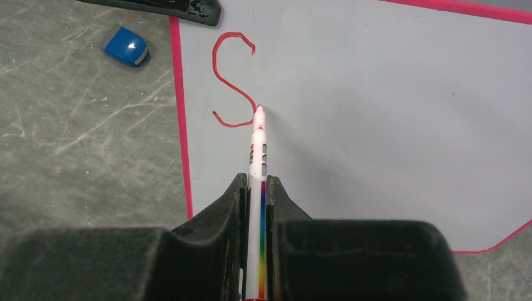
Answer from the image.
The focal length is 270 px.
- Tell me the width of the blue eraser at <122, 44> in the real world. In cm, please. Just the number.
= 4.4
- The whiteboard at <388, 83> is how far from the camera? In cm, please. Just the number.
= 20.2
